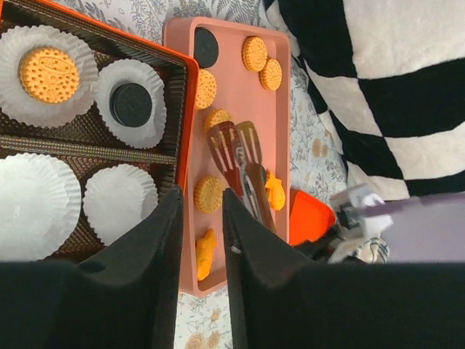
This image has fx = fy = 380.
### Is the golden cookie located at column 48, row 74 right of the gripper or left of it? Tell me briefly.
Confirmed: left.

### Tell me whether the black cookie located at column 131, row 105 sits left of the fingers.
yes

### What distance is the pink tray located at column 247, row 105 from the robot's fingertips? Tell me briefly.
My estimate: 398 millimeters.

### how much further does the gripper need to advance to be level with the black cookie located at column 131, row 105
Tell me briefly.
195 millimeters along the approach axis.

